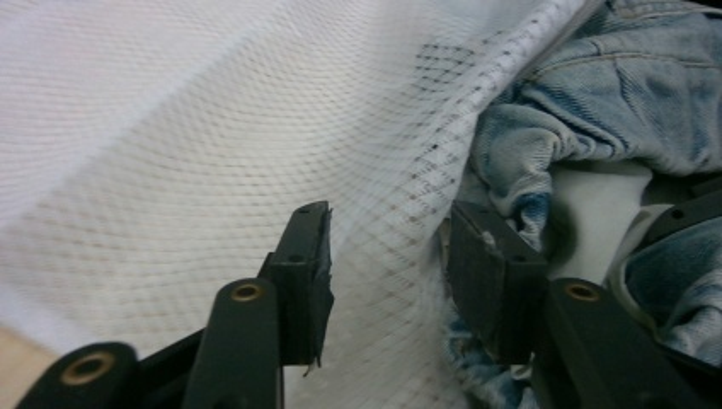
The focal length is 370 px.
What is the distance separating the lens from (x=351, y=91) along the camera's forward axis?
9.40 inches

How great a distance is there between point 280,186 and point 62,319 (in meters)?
0.106

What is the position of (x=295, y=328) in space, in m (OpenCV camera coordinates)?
(-0.013, 0.025, 0.073)

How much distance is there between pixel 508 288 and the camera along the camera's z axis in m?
0.070

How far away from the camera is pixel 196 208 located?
0.179m

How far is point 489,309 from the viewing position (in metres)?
0.076

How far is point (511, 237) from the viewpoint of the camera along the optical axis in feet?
0.262

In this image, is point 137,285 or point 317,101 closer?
point 137,285

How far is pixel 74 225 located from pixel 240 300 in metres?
0.145

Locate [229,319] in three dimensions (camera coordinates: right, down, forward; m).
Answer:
(-0.022, 0.019, 0.061)

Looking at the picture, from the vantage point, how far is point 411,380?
0.401ft

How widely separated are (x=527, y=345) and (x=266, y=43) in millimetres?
243

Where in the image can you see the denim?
(596,109)

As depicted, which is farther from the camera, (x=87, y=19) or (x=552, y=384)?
(x=87, y=19)

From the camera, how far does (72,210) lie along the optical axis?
0.549 feet

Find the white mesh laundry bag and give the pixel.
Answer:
[212,145]

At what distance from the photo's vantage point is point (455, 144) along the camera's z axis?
10.7cm

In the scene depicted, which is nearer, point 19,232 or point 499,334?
point 499,334
